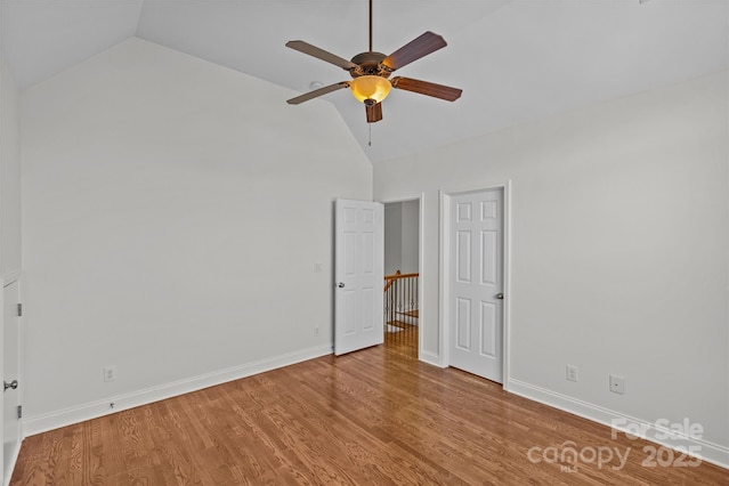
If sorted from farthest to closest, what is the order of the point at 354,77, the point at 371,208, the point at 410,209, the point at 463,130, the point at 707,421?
the point at 410,209
the point at 371,208
the point at 463,130
the point at 707,421
the point at 354,77

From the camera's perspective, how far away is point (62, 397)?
2.88 meters

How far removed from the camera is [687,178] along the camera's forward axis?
2.51m

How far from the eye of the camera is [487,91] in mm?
3326

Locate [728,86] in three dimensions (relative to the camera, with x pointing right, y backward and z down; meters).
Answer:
(2.45, -2.34, -1.06)

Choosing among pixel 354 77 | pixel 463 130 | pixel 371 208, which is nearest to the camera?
pixel 354 77

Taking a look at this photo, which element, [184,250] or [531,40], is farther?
[184,250]

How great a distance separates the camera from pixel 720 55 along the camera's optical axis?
7.54ft

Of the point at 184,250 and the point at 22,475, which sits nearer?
the point at 22,475

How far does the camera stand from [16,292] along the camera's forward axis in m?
2.50

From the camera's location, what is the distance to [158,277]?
3360 millimetres

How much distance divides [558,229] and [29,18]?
408 centimetres

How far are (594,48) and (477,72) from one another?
92 centimetres

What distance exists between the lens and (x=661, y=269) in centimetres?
264

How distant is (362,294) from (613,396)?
2958 mm

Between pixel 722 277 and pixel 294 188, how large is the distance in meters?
3.96

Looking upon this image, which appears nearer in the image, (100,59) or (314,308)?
(100,59)

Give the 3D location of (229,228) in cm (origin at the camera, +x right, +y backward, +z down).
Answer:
(-148, -381, -16)

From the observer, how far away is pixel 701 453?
2448 millimetres

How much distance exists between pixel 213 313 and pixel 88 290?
111 centimetres

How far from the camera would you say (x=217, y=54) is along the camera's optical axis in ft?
11.5

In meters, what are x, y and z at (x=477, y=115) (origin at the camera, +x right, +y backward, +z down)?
(1.18, -3.63, -1.33)

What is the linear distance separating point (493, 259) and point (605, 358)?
1.34 m
